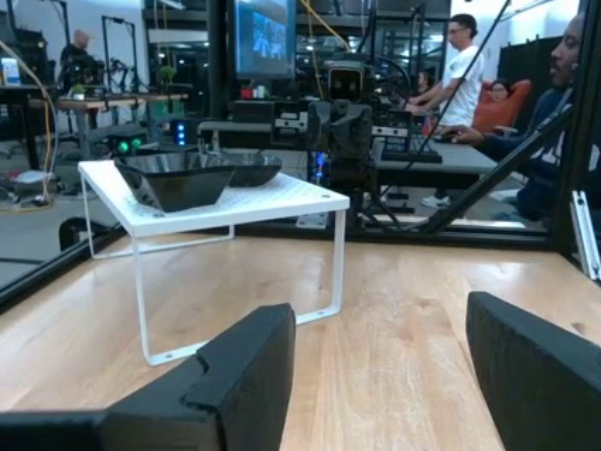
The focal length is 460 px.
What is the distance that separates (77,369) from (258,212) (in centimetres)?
21.5

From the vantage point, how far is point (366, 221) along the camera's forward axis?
0.812 metres

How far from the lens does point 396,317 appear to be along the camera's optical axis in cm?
52.0

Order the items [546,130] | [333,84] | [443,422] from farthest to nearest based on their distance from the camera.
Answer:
1. [546,130]
2. [333,84]
3. [443,422]

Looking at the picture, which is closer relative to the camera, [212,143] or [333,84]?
[333,84]

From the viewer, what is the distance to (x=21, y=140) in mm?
4140

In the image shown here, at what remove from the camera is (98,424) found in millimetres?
36

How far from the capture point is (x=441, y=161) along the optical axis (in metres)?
1.111

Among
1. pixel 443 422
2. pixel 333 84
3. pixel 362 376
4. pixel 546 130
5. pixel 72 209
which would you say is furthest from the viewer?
pixel 72 209

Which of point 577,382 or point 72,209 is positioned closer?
point 577,382

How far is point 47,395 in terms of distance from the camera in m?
0.391

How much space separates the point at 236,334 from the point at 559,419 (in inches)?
2.17

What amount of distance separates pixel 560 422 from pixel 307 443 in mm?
298

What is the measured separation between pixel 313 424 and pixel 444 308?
25.5 cm

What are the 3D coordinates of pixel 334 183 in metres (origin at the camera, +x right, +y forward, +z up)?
(0.056, 0.744, 0.069)

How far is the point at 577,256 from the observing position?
697 millimetres

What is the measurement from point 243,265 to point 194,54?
4.536m

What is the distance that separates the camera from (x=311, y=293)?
58.2 centimetres

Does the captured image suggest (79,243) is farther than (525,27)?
No

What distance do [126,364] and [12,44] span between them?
4432 millimetres

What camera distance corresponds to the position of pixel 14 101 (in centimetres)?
388.5

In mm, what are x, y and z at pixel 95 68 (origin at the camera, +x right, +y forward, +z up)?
(-1892, 4389, 1457)

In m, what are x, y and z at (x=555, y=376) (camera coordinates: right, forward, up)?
(0.040, 0.068, -0.024)
